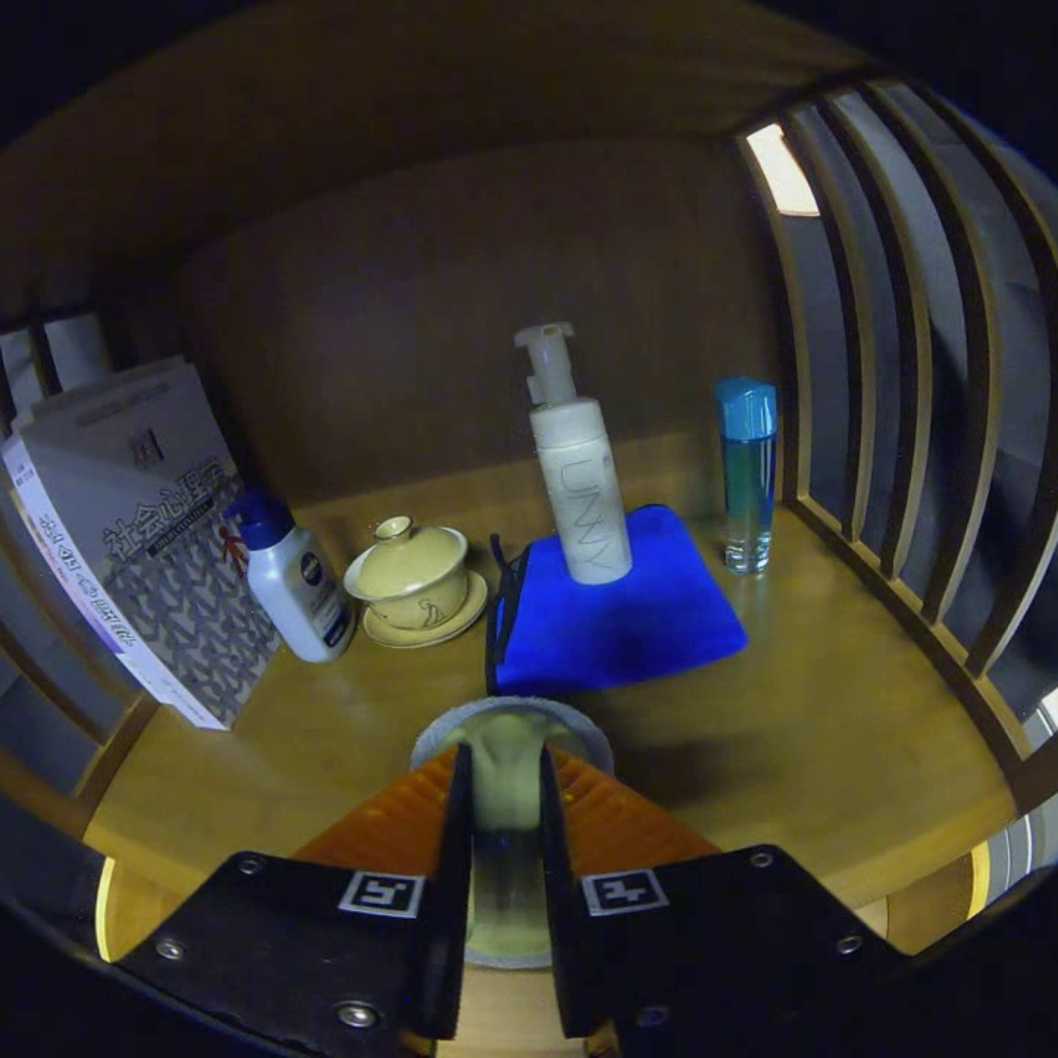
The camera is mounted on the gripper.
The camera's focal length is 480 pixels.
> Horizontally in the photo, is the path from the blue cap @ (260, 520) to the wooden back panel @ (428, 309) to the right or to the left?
right
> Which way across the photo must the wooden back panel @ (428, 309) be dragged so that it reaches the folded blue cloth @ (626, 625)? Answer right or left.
right
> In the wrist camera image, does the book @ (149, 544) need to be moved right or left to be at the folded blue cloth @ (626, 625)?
right
